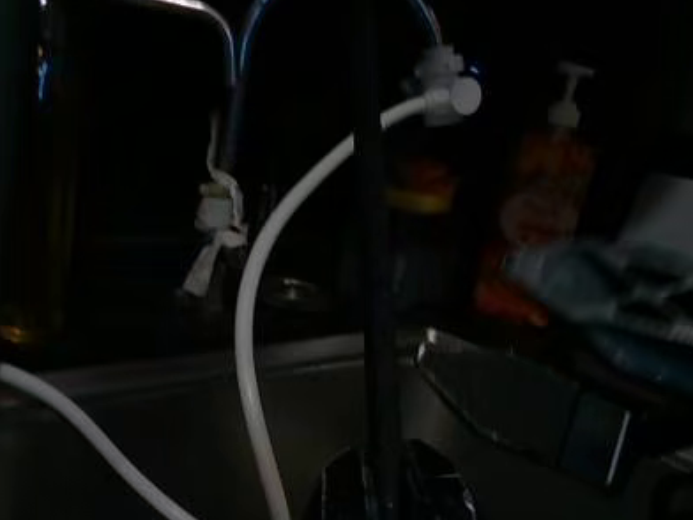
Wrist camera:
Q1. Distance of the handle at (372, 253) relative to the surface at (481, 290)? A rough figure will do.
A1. 70 cm.

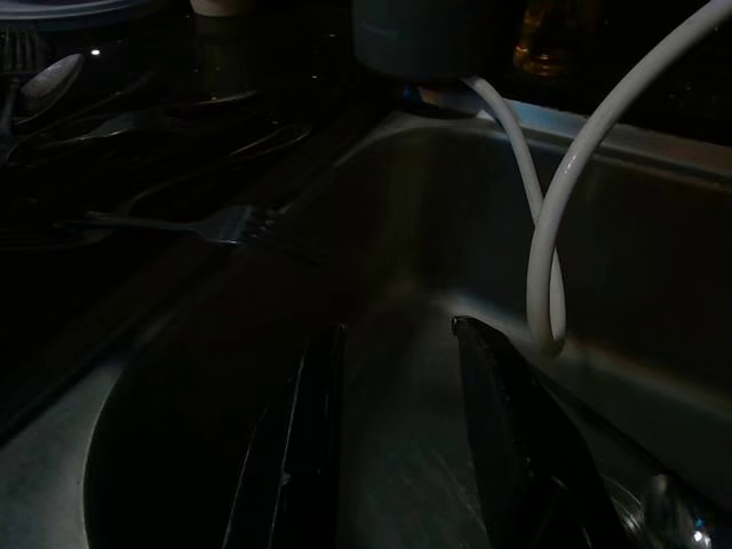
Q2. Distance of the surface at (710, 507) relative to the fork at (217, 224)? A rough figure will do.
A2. 40 cm.

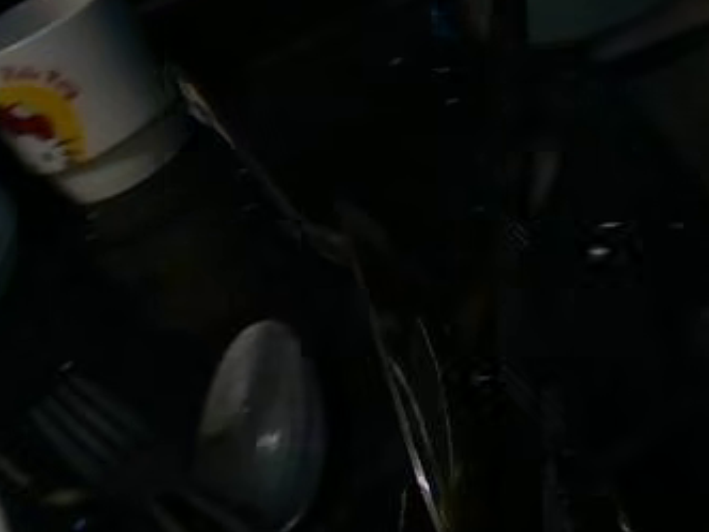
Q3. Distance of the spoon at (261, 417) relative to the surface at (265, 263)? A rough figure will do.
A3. 10 cm.

